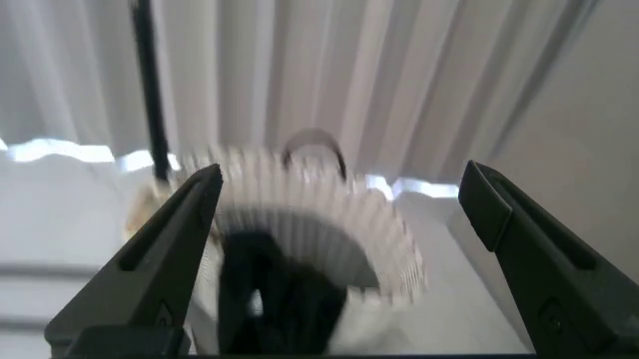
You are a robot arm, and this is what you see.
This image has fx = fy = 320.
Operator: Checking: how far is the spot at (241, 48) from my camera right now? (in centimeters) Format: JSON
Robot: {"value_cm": 113.4}
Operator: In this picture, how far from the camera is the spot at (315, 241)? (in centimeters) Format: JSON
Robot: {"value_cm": 80.2}
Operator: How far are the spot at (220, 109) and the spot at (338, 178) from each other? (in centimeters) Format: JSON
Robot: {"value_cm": 73.6}
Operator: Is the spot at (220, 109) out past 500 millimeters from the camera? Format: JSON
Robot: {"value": true}
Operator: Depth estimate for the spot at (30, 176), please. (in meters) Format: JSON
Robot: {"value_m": 1.143}
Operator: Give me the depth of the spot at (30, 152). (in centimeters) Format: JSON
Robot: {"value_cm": 124.6}
